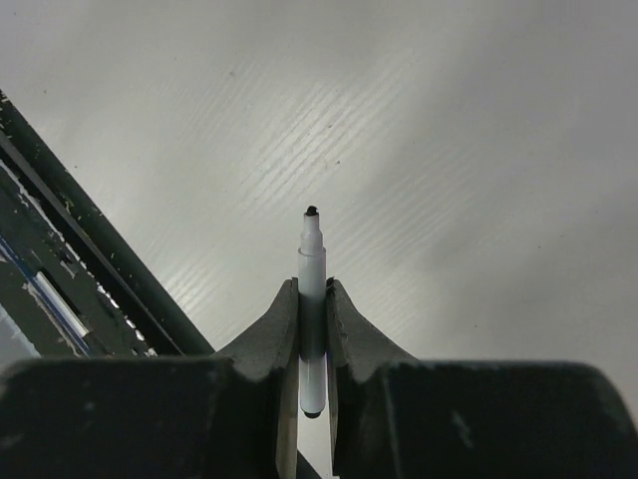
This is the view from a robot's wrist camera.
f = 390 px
the pen at x=311, y=284 range from camera: 12 cm
depth reading for pixel x=242, y=272: 26 cm
greater camera distance (pixel x=148, y=73, pixel x=472, y=243): Pixel x=148, y=73
est. distance pixel x=611, y=230 to the pen at x=311, y=284: 15 cm
